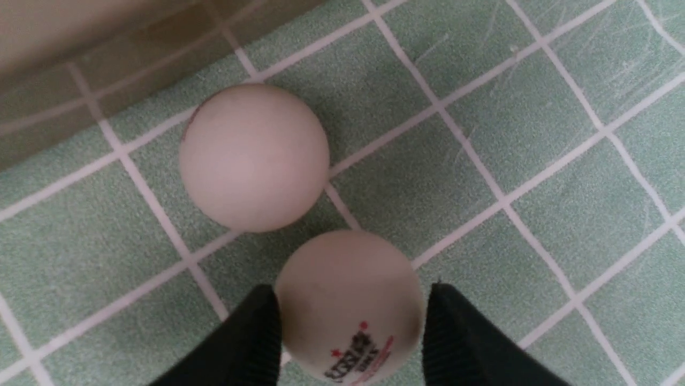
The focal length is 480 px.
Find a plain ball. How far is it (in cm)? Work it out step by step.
Pixel: (253, 151)
Edges: (179, 158), (328, 158)
Span in pixels = 328 - 179 = 149 px
Actual span ≈ 3.9 cm
Distance = focal length · actual span / span in pixels = 480 · 3.9 / 149 = 12.6 cm
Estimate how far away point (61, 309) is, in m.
0.135
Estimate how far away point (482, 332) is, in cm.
9.0
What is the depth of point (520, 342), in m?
0.153
